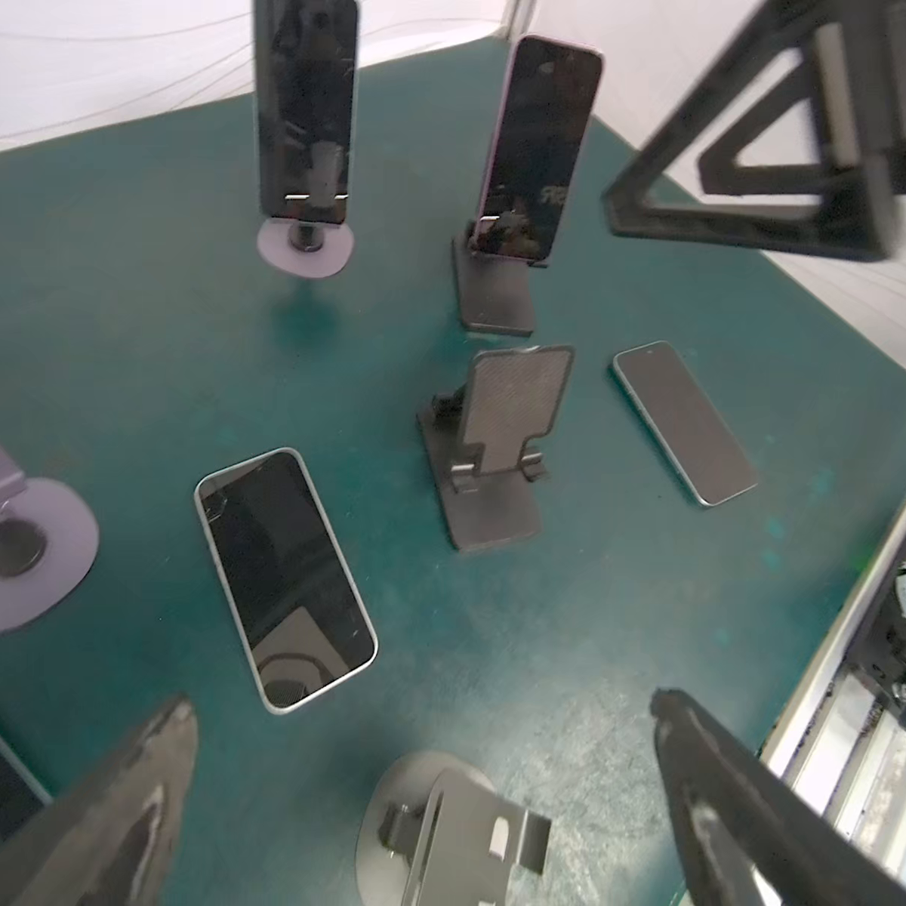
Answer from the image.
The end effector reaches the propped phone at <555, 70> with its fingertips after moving 10cm right, 14cm up and 38cm forward.
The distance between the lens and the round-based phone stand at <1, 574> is 29cm.
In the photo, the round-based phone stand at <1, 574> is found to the left of the gripper.
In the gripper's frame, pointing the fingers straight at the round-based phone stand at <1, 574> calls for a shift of 24cm left and 11cm down.
